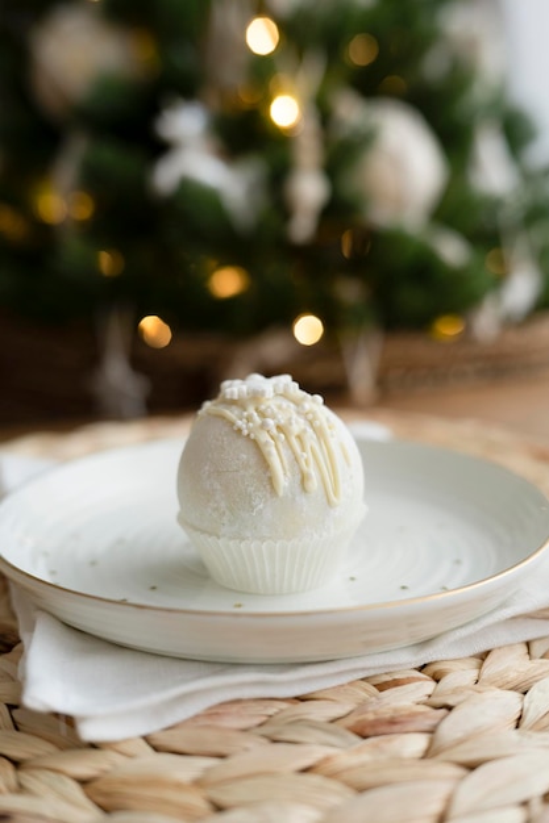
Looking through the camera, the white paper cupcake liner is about 0.462m away.
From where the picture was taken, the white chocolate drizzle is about 0.471m away.
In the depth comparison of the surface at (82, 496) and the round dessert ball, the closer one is the round dessert ball.
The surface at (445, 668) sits 0.440m from the camera.
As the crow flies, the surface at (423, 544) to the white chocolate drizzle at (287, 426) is 0.075m.
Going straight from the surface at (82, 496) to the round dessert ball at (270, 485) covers 0.122m.
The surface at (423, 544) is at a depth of 0.507m.
